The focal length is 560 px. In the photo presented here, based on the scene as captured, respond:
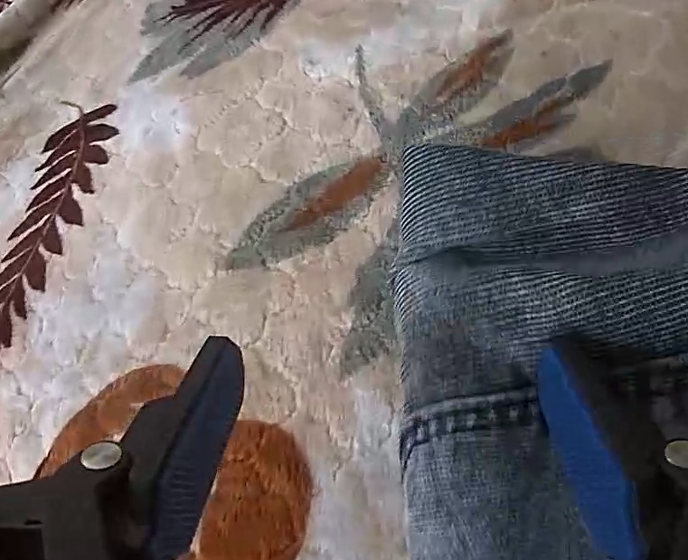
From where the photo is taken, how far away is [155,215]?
0.783 feet

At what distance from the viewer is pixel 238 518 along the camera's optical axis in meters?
0.16

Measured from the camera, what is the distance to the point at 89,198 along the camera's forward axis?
0.851 ft

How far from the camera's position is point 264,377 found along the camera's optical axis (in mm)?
184

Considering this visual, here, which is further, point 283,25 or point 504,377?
point 283,25

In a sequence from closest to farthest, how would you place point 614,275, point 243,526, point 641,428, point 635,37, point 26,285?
point 641,428 < point 614,275 < point 243,526 < point 635,37 < point 26,285

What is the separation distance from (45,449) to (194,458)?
147 millimetres

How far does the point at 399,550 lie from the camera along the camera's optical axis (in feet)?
0.46

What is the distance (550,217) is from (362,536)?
3.95 inches

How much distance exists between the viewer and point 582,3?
21.8 centimetres

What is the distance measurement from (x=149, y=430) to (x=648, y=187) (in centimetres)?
11.9

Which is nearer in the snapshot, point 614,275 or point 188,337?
point 614,275

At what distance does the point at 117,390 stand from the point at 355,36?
192 millimetres

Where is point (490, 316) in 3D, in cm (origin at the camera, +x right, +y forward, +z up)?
(3.2, 12.0, -0.8)

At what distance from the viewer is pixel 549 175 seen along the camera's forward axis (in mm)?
126

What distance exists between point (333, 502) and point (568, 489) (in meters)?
0.07

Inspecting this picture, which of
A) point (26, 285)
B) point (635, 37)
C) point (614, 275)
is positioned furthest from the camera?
point (26, 285)

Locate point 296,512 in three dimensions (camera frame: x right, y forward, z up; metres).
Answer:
(-0.015, 0.156, -0.070)

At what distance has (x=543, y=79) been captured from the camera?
20.9 cm

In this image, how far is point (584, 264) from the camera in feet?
0.38

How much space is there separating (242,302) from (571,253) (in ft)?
0.40

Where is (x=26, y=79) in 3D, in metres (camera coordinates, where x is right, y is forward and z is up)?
(-0.237, 0.341, 0.137)

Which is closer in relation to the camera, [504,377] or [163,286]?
[504,377]
